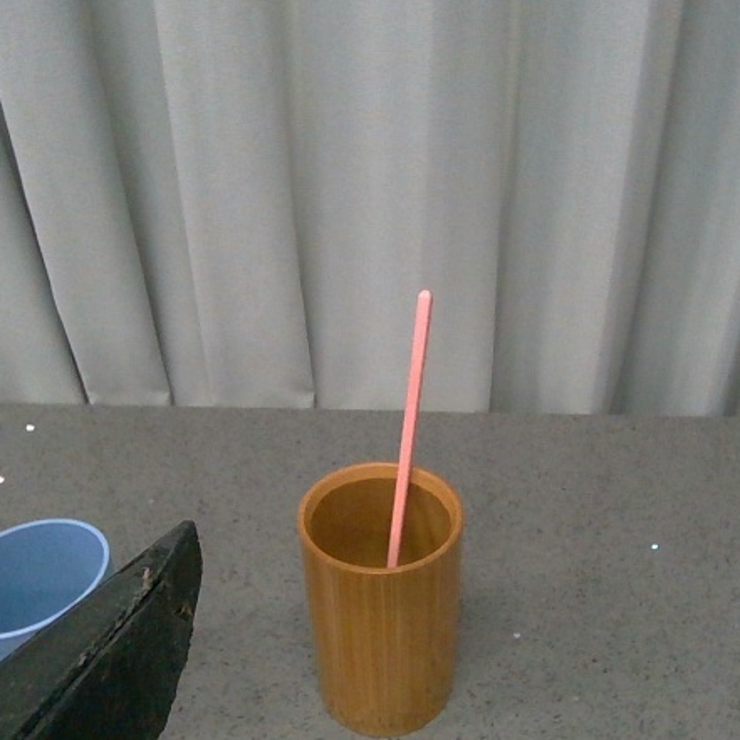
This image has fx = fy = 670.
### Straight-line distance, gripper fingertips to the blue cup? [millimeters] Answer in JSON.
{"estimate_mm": 344}

